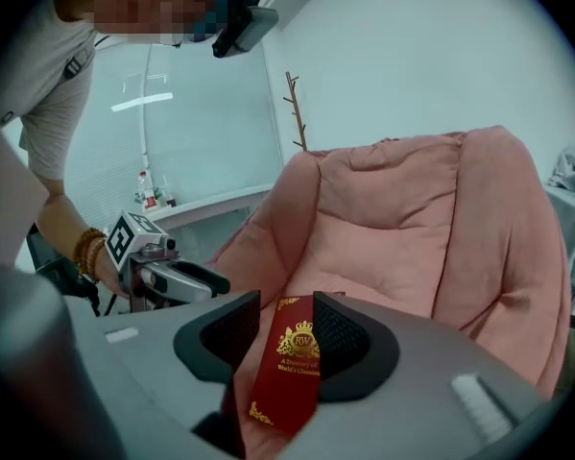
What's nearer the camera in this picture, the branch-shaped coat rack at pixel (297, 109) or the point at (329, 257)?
the point at (329, 257)

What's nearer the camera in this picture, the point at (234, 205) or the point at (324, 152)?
the point at (324, 152)

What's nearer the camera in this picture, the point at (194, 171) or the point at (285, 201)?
the point at (285, 201)

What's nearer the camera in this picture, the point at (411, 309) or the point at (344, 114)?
the point at (411, 309)

